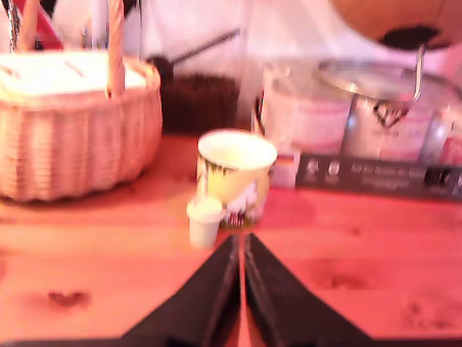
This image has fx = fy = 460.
* **the cup at pixel (x=240, y=167) major axis length (centimeters):** 10.8
* **the cup at pixel (x=240, y=167) width (real) (centimeters):** 7.4
* **the cup at pixel (x=240, y=167) camera range (centimeters):** 44.1
